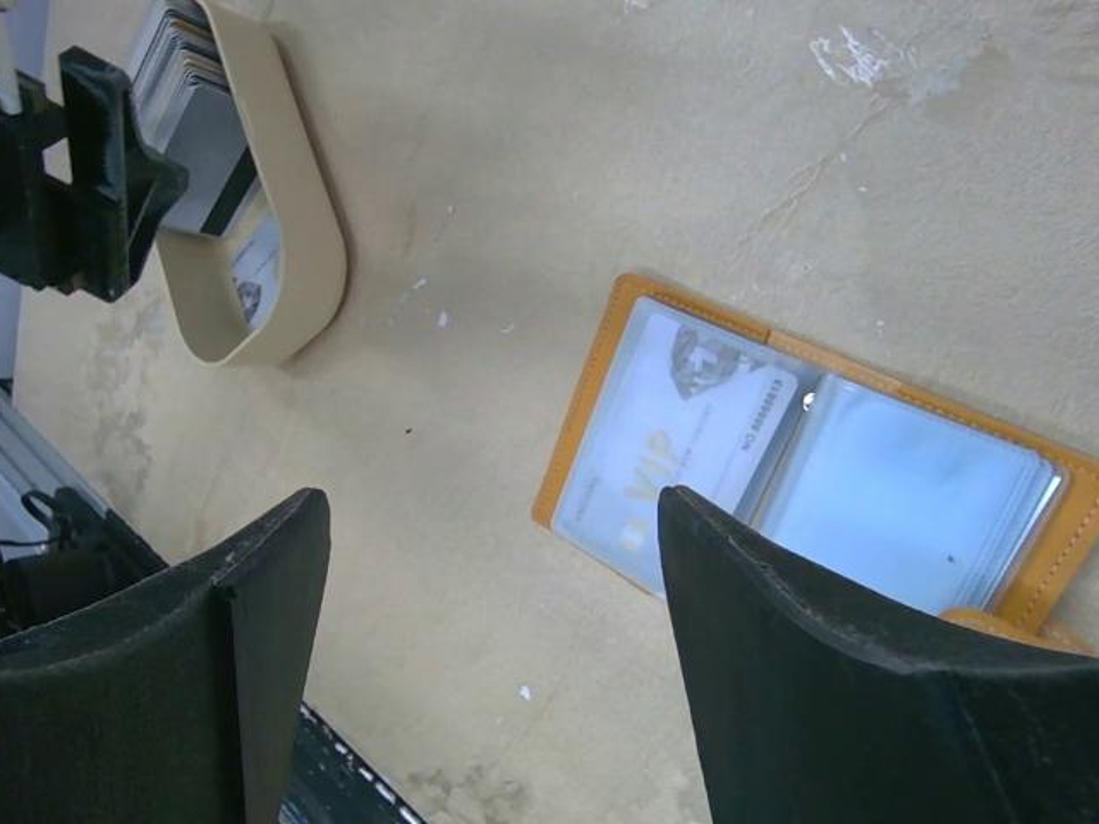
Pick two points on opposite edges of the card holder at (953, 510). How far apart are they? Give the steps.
Real size ≈ 15.8 cm
Edge pixels: (573, 402), (1054, 599)
Size in the image = √((1054 − 573)² + (599 − 402)²) = 520 px
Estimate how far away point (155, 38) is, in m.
0.360
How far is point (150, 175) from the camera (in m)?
0.308
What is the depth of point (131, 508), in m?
0.529
